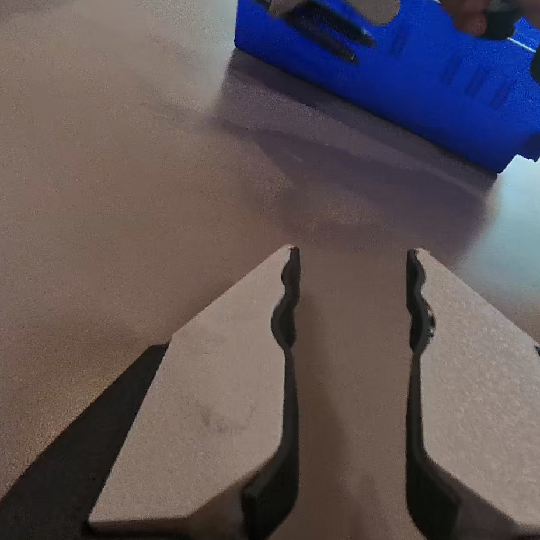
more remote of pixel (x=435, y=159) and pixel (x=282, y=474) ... pixel (x=435, y=159)
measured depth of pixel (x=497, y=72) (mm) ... 349
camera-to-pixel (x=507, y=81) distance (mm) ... 349
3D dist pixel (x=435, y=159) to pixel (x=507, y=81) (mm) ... 81
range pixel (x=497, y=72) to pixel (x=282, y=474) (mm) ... 379
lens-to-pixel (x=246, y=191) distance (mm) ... 291
